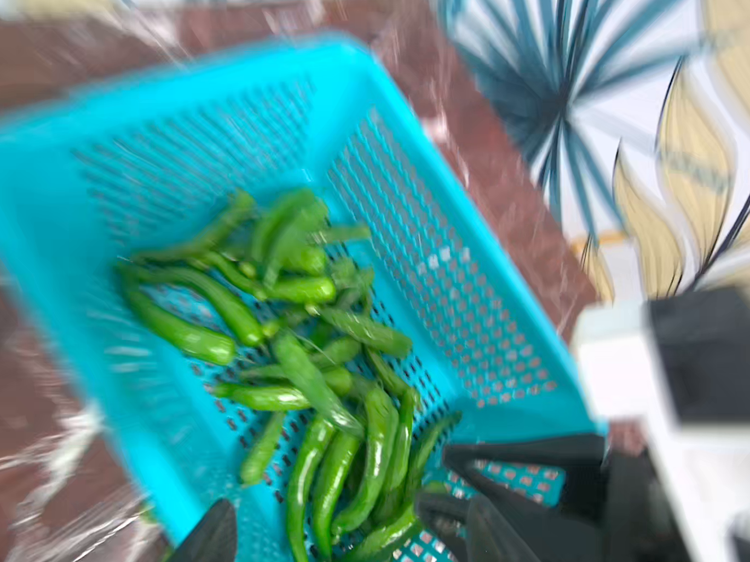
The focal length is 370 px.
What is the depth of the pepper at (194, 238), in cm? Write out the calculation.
Actual size ≈ 8.8 cm
Endpoints: (157, 262), (254, 201)
Size in the image = √((254 − 157)² + (262 − 201)²) = 115 px
Distance = focal length × actual size ÷ size in the image = 370 × 8.8 ÷ 115 = 28.3 cm
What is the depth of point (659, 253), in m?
0.48
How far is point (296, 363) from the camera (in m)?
0.27
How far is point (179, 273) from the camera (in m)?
0.28
